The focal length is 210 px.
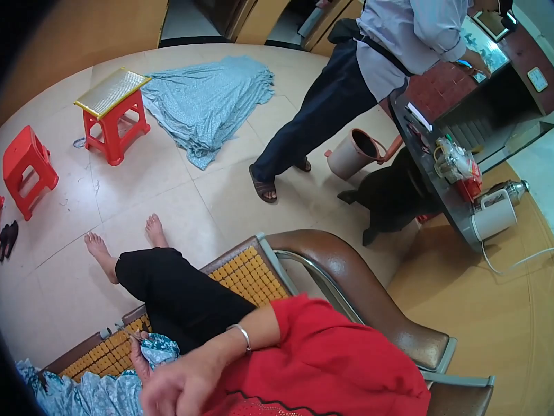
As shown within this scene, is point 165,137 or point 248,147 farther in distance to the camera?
point 248,147

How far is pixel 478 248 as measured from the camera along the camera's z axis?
2.300 feet

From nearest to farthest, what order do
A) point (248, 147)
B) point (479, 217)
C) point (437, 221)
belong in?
point (479, 217), point (248, 147), point (437, 221)

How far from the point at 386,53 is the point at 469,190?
751mm

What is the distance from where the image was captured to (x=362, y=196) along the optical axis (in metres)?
1.302

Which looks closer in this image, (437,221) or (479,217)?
(479,217)

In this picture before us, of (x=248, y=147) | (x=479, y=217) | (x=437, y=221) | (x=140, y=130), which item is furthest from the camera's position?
(x=437, y=221)

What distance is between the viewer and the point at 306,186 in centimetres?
133.3

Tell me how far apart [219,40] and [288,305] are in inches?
96.99

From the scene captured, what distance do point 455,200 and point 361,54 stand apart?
0.868m

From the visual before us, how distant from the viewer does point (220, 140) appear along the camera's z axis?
3.825ft

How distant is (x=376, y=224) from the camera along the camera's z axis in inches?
53.79

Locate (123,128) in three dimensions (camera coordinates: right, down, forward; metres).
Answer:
(-0.938, -0.473, 0.964)

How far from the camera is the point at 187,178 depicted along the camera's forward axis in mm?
1010

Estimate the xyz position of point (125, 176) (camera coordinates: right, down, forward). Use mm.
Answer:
(-783, -163, 875)

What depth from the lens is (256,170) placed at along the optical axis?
3.756 ft

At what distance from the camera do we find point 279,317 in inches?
11.83

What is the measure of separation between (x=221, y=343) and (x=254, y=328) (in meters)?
0.063

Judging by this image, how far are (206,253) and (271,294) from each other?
444 millimetres

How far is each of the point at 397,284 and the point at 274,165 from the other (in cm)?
119.3

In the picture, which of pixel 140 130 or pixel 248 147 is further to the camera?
pixel 248 147

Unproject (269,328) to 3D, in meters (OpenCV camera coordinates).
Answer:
(-0.016, 0.174, 0.274)

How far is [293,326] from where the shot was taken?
0.936 ft
